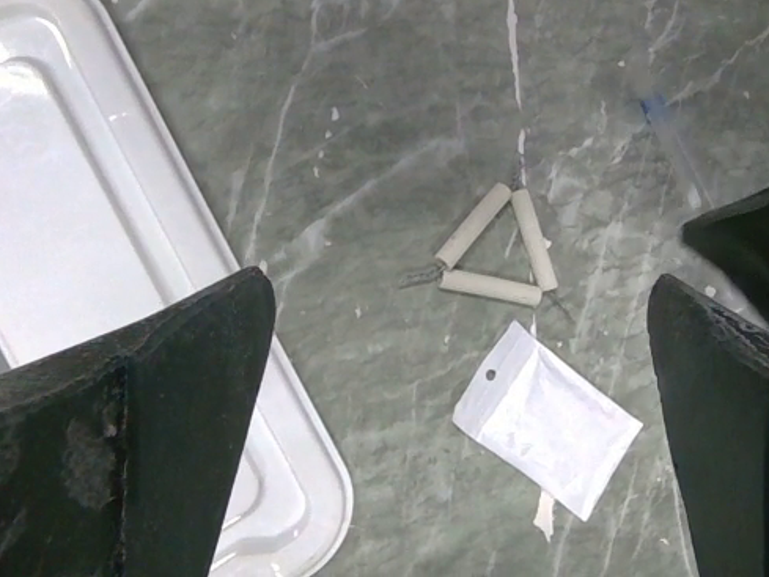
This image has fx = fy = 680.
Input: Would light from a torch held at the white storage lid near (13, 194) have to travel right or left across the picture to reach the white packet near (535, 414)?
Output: Right.
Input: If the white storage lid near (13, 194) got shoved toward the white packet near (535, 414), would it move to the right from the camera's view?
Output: Yes.
